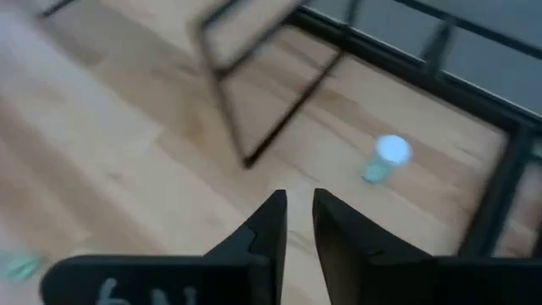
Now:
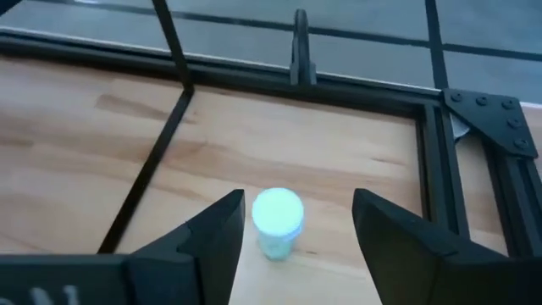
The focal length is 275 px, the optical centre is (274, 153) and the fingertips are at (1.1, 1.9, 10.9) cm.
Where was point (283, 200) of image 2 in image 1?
[398, 143]
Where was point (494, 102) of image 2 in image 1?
out of view
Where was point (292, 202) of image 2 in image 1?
[403, 147]
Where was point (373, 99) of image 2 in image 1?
[480, 106]
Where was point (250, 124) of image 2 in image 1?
[376, 92]
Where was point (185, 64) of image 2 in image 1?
[349, 36]
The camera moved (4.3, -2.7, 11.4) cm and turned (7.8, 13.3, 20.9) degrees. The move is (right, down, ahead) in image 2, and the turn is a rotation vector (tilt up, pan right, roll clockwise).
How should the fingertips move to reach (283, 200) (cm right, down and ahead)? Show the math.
Match in image 1: (398, 143)
Lens distortion: small
With the camera's turn undone = (398, 143) rotated by (-7.8, -13.3, -20.9) degrees = (324, 150)
Parallax in y = 150 − 200 = -50 px
Pixels from centre = 150 − 153 = -3 px
Depth = (focal length × move down − pixels from centre × move ahead) ÷ parallax = (275 × (-2.7) − (-3) × 11.4) ÷ (-50) = (-742.5 − (-34.2)) ÷ (-50) = -708.3 ÷ (-50) = 14.2 cm
Right of the camera = (x − centre x) × depth ÷ focal length = (283 − 274) × 14.2 ÷ 275 = 0.5 cm
Down from the camera = (y − centre y) × depth ÷ focal length = (200 − 153) × 14.2 ÷ 275 = 2.4 cm
Offset = (right, down, depth) − fingertips = (0.5, 2.4, 14.2) − (1.1, 1.9, 10.9) = (-0.6, 0.5, 3.3) cm
Between the fingers? no
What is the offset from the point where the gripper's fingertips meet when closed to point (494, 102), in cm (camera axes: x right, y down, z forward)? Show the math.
Match in image 1: out of view, so can't triangulate
Depth by eye ≈ 23.3 cm
Right of the camera ≈ 18.9 cm
Down from the camera ≈ -4.4 cm
Offset = (right, down, depth) − fingertips = (18.9, -4.4, 23.3) − (1.1, 1.9, 10.9) = (17.8, -6.3, 12.4) cm
Between the fingers? no
